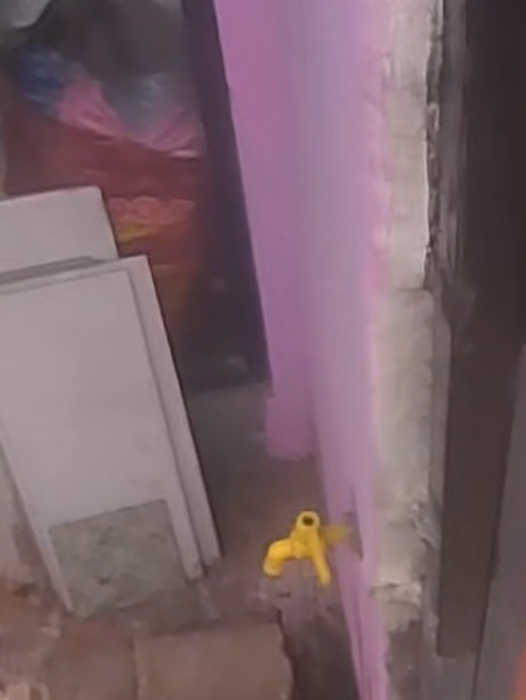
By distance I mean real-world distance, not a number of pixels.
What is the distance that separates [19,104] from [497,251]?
1.230 metres

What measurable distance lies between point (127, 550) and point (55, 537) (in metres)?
0.126

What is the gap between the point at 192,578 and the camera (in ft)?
5.702

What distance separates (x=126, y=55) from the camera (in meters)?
2.623

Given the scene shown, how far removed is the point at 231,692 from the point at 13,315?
67.8 centimetres

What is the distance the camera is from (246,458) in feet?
6.096

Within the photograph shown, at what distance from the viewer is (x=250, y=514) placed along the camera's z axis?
6.099ft

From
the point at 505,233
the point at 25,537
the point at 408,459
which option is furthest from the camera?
the point at 25,537

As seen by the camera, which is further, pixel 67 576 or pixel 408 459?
pixel 67 576

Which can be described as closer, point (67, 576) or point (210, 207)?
point (210, 207)

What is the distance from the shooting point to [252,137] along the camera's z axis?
1308mm

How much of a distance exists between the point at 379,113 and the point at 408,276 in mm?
88

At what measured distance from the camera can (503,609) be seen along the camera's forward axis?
0.623 metres

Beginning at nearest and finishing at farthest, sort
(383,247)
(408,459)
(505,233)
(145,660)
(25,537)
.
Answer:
(505,233)
(383,247)
(408,459)
(145,660)
(25,537)

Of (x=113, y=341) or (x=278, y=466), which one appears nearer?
(x=113, y=341)

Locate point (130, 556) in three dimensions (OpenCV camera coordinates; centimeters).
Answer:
(-23.5, 37.0, 170.5)

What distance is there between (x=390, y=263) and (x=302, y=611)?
132.9cm

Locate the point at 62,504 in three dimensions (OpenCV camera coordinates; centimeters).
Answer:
(-34.3, 26.8, 165.9)

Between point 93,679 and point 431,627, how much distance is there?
1178 mm

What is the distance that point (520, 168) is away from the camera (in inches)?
14.31

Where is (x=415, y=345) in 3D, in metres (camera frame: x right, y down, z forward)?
(0.081, -0.002, 0.498)

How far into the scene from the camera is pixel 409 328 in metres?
0.489

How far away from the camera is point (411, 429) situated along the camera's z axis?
1.813 feet
